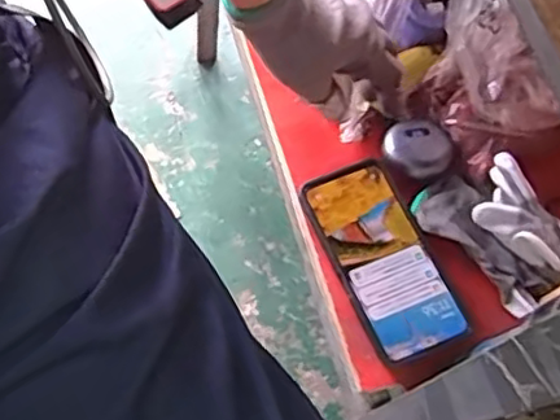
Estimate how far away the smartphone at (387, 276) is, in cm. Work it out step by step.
Opposite edges: (338, 171), (443, 367)
Physical size parallel to the image plane: about 18.2 cm
Size in pixels = sqrt((443 - 338)^2 + (367 - 171)^2) = 222 px
Focal length: about 740 px
Distance from the camera = focal length * physical size / size in pixels = 740 * 18.2 / 222 = 60.7 cm
